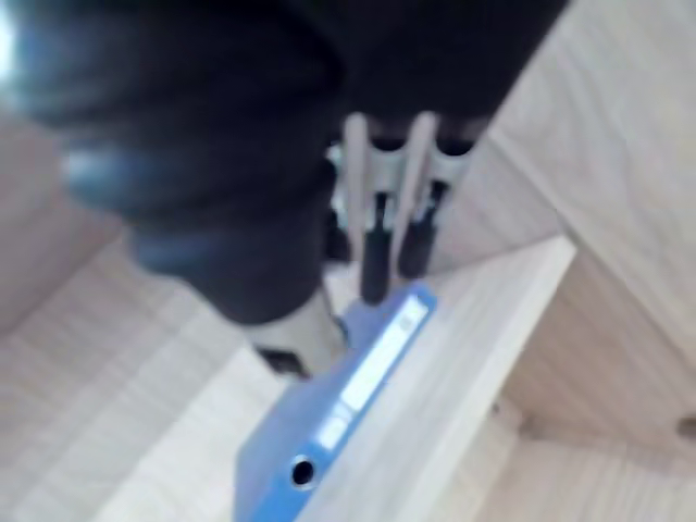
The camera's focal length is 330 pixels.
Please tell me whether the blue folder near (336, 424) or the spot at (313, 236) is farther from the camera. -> blue folder near (336, 424)
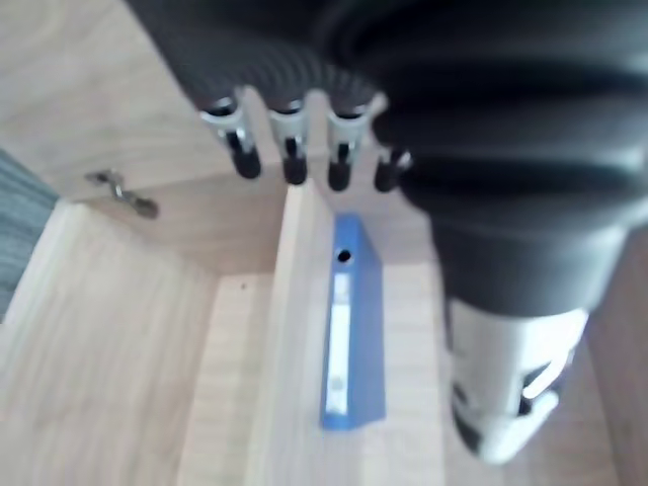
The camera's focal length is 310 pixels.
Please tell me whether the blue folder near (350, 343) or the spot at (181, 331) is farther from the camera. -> spot at (181, 331)
